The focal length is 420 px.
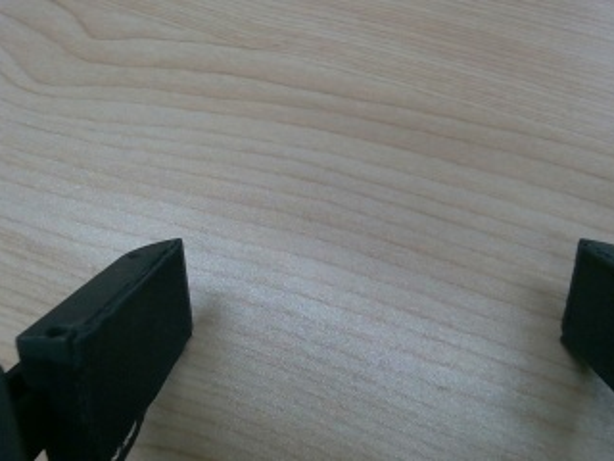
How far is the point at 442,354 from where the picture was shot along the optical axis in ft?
0.312

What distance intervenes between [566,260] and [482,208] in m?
0.025

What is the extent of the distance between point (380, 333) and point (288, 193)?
1.80 inches

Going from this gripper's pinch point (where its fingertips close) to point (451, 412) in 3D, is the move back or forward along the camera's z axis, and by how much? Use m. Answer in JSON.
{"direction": "back", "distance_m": 0.022}

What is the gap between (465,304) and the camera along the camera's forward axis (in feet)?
0.328

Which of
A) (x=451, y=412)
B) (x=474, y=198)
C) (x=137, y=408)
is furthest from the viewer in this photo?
(x=474, y=198)

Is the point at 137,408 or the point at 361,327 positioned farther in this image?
the point at 361,327

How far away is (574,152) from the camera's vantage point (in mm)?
118

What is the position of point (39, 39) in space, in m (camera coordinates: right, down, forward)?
(-0.094, -0.067, 0.154)

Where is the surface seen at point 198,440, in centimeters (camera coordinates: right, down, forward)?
(-2.3, 4.5, 9.2)

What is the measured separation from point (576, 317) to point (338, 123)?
8.3 cm

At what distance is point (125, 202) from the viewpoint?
120 millimetres

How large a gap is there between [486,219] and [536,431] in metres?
0.052

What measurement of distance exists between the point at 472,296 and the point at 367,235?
0.101 ft

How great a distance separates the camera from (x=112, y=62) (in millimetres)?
146

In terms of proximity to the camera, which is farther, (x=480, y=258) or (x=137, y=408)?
(x=480, y=258)

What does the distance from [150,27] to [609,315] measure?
163 millimetres

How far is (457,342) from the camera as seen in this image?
0.096 m

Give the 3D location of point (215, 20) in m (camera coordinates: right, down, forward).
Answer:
(-0.032, -0.076, 0.153)

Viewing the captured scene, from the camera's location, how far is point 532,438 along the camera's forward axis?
8.6 cm

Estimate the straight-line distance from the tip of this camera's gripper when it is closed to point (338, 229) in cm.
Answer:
1.2

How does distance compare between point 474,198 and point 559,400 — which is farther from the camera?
point 474,198

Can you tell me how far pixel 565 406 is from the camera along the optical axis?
0.088m

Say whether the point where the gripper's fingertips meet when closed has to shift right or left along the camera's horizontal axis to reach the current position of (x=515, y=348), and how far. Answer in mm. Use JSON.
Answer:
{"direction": "right", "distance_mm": 31}

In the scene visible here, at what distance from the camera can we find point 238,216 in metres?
0.115

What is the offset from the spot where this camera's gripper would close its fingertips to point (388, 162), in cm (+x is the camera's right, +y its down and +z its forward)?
(0.6, -2.6, 0.9)

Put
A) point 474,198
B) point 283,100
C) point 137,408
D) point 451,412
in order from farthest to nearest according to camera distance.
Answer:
1. point 283,100
2. point 474,198
3. point 451,412
4. point 137,408
